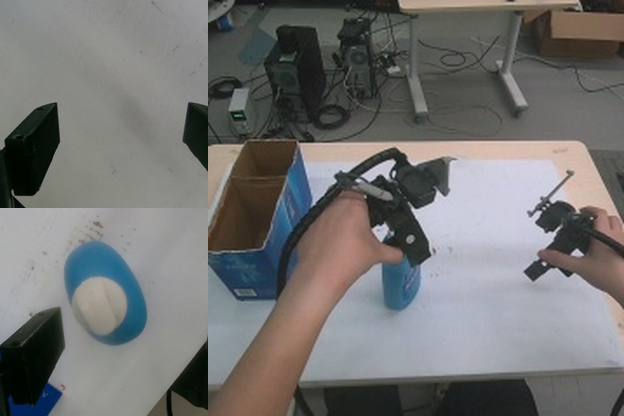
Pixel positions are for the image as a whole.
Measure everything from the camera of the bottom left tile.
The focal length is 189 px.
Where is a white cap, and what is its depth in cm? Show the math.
Location: (100, 307)
Edges: (80, 284), (120, 324)
Size in the image = sqrt((120 - 80)^2 + (324 - 284)^2) = 57 px
True size ≈ 3.3 cm
Distance from the camera = focal length * true size / size in the image = 189 * 3.3 / 57 = 10.9 cm
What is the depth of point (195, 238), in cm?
27.2
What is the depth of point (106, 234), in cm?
28.3
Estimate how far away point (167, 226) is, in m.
0.274
